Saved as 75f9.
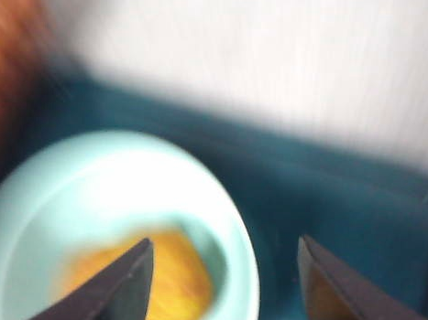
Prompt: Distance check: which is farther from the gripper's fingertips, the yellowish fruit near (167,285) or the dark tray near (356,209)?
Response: The dark tray

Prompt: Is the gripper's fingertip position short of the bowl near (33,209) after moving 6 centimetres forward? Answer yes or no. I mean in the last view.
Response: Yes

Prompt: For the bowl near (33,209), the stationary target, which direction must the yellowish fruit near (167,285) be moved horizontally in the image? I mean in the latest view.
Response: Left

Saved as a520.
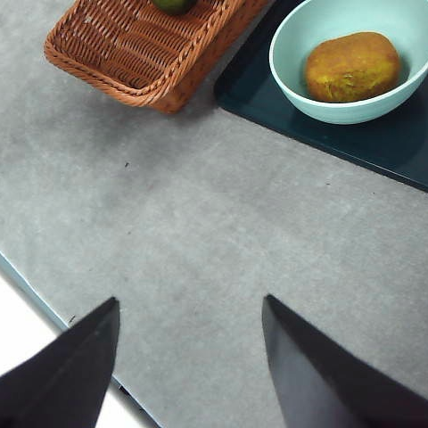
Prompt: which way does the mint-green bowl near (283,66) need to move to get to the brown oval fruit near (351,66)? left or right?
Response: Right

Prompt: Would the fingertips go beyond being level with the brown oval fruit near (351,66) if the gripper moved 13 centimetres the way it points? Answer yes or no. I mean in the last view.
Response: No

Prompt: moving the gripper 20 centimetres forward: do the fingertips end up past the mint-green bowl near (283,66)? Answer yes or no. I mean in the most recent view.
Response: No

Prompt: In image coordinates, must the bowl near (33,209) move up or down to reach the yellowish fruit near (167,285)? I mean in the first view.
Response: Down

